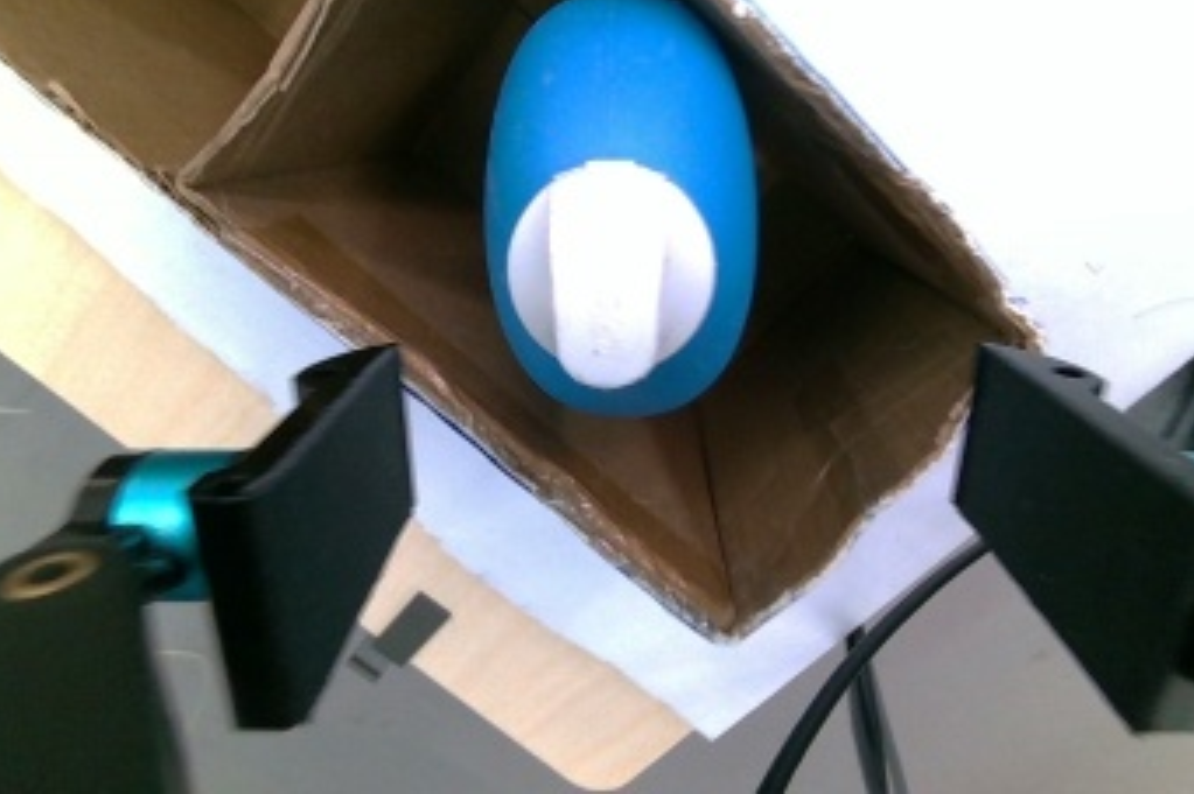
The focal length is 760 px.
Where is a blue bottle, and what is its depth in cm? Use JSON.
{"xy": [621, 208], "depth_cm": 11.0}
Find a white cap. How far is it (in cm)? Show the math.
Pixel: (611, 260)
Endpoints: (539, 195), (685, 341)
Span in the image = sqrt((685 - 539)^2 + (341 - 195)^2) = 206 px
True span ≈ 3.2 cm
Depth = focal length * true span / span in the image = 760 * 3.2 / 206 = 11.8 cm
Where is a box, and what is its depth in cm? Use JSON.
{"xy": [281, 78], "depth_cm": 14.2}
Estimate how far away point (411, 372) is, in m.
0.154
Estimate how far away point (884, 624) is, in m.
0.342
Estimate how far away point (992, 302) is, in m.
0.146
